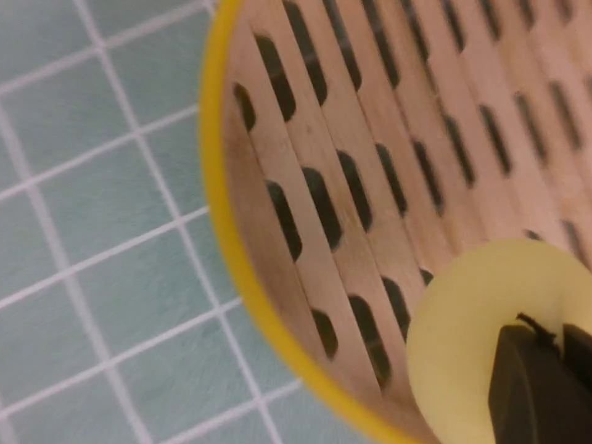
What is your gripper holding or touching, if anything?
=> My gripper seems to be holding or touching a pale yellow, rounded object with a dark mark near my fingertips.
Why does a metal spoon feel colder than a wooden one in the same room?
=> Metal conducts heat away from your skin faster than wood does, so it feels colder even at the same temperature.
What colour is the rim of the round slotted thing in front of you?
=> The rim is yellow.
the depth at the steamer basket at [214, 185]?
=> 17.4 cm
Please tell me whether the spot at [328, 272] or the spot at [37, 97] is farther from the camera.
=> The spot at [37, 97]
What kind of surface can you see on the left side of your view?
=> It's a tiled surface with pale grout lines.
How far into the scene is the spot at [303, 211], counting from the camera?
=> 20.2 cm
